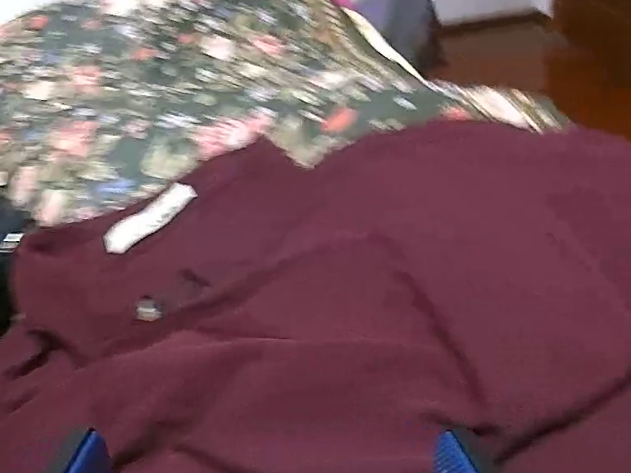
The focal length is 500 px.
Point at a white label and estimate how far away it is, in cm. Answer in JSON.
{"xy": [147, 216], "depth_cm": 32.2}
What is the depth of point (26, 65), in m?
0.61
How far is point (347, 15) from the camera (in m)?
0.70
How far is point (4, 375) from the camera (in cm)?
27.3
